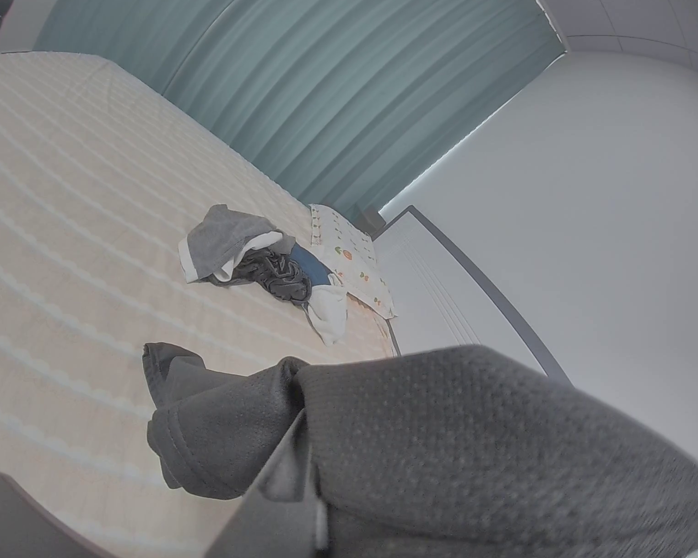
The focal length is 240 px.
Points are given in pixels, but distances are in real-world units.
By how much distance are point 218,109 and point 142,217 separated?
131.7 centimetres

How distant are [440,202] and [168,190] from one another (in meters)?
1.287

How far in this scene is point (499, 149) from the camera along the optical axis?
3.809ft

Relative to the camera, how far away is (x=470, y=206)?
3.612 ft

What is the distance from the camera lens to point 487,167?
1162 mm

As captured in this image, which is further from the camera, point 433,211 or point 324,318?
point 433,211

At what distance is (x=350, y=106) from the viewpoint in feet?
4.376

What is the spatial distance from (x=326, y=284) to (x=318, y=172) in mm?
1204

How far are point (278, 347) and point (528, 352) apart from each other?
26.34 inches

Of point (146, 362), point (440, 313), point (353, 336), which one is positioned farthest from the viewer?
point (440, 313)

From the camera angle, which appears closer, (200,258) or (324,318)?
(200,258)

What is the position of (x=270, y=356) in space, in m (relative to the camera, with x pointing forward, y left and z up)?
(0.447, 0.157, -0.156)

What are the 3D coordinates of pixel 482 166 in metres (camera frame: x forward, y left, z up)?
(1.196, -0.767, 0.641)

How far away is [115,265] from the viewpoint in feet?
0.932

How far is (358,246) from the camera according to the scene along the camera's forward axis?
49.14 inches

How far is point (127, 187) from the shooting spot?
384 millimetres

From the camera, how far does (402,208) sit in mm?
1556

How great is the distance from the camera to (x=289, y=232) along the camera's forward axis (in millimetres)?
921

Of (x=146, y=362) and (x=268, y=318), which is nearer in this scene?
(x=146, y=362)

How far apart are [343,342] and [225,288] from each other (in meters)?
0.379

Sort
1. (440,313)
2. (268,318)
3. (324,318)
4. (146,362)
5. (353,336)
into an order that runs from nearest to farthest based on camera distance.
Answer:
(146,362) → (268,318) → (324,318) → (353,336) → (440,313)

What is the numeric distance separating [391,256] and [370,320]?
0.469 meters

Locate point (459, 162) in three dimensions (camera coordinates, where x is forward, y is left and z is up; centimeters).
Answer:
(137.8, -71.7, 74.5)
